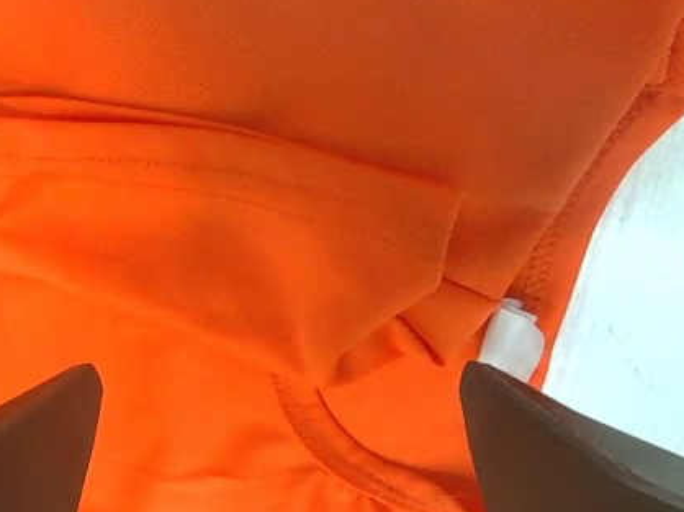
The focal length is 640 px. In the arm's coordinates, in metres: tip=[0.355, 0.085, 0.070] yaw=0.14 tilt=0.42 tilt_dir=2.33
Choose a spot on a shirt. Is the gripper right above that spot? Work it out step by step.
Shirt: at (246, 77)
Where the gripper would land: (309, 309)
Gap right in the picture ≈ -0.019 m
Gap up in the picture ≈ 0.060 m
Picture right, in the arm's axes = (cos(yaw), sin(yaw)) = (cos(0.14), sin(0.14)) = (0.990, 0.140)
Picture up, in the arm's axes = (-sin(yaw), cos(yaw)) = (-0.140, 0.990)
Move = gap right · picture right + gap up · picture up = -0.019 · (0.990, 0.140) + 0.060 · (-0.140, 0.990) = (-0.027, 0.057) m
Target = tip + move = (0.355, 0.085) + (-0.027, 0.057) = (0.328, 0.142) m
Length of the move = √((-0.027)² + 0.057²) = 0.063 m
Lined up (within 0.02 m)? 0.063 ≥ 0.02, so no
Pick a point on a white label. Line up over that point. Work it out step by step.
White label: at (513, 342)
Where the gripper would land: (309, 309)
Gap right in the picture ≈ 0.057 m
Gap up in the picture ≈ -0.008 m
Picture right, in the arm's axes = (cos(yaw), sin(yaw)) = (cos(0.14), sin(0.14)) = (0.990, 0.140)
Picture up, in the arm's axes = (-sin(yaw), cos(yaw)) = (-0.140, 0.990)
Move = gap right · picture right + gap up · picture up = 0.057 · (0.990, 0.140) + (-0.008) · (-0.140, 0.990) = (0.058, 0.000) m
Target = tip + move = (0.355, 0.085) + (0.058, 0.000) = (0.413, 0.085) m
Length of the move = √(0.058² + 0.000²) = 0.058 m
Lined up to begin with (within 0.02 m)? 0.058 ≥ 0.02, so no
